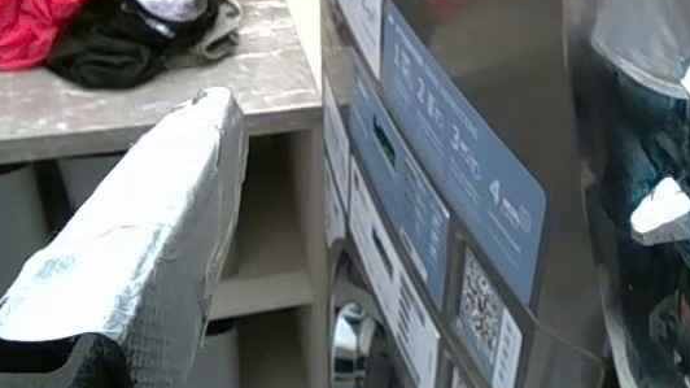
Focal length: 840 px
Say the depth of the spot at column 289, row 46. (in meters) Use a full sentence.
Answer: From where the picture was taken, the spot at column 289, row 46 is about 1.356 meters away.
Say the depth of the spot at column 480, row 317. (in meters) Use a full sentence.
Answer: From where the picture was taken, the spot at column 480, row 317 is about 0.603 meters away.
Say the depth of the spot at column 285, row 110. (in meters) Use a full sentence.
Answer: From where the picture was taken, the spot at column 285, row 110 is about 1.210 meters away.
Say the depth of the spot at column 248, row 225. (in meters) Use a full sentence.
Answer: From where the picture was taken, the spot at column 248, row 225 is about 1.561 meters away.
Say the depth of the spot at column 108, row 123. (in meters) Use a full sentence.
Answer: From where the picture was taken, the spot at column 108, row 123 is about 1.234 meters away.
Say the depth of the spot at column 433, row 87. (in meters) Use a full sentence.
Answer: From where the picture was taken, the spot at column 433, row 87 is about 0.592 meters away.
